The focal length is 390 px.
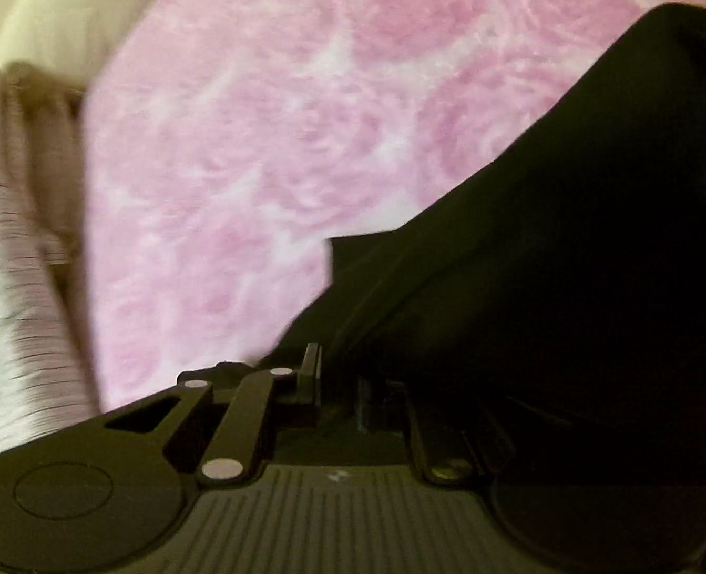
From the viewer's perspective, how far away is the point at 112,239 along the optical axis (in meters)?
0.407

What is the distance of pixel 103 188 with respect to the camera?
447mm

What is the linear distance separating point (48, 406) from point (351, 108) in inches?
16.82

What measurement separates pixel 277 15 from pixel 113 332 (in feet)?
1.244

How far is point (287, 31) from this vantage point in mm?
289

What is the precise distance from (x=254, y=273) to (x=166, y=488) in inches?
8.79

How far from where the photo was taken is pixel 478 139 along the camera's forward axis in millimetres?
192

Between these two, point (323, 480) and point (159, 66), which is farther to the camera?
point (159, 66)

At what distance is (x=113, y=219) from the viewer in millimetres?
412

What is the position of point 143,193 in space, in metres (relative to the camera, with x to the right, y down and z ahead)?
(-0.234, -0.101, 0.378)

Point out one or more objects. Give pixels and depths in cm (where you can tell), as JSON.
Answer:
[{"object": "bed", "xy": [267, 136], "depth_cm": 28.1}, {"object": "garment", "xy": [581, 268]}]

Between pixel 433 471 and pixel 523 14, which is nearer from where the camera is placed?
pixel 433 471

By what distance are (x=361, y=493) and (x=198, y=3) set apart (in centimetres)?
57.8

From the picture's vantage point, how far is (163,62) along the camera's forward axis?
1.353 feet

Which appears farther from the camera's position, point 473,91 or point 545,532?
point 473,91

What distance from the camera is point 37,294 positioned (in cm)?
36.8

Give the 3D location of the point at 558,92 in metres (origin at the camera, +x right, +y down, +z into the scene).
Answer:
(0.112, -0.104, 0.169)

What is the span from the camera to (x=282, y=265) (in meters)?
0.255
